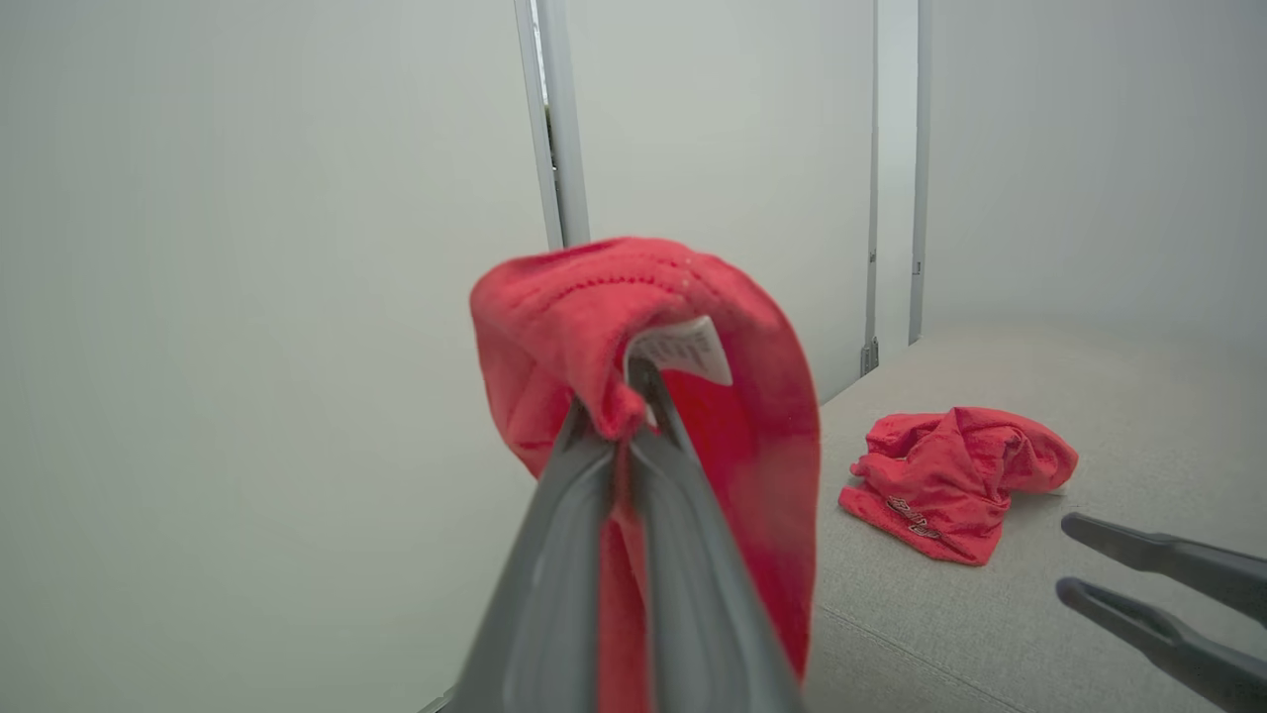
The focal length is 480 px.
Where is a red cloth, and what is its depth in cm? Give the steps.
Location: (943, 466)
Opposite edges: (917, 548), (994, 410)
Size in the image = sqrt((994 - 917)**2 + (548 - 410)**2) = 158 px
True size ~ 15.0 cm
Depth = focal length * true size / size in the image = 480 * 15.0 / 158 = 45.6 cm
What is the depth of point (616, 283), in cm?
8.6
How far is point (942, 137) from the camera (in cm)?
124.4
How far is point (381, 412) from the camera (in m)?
0.561
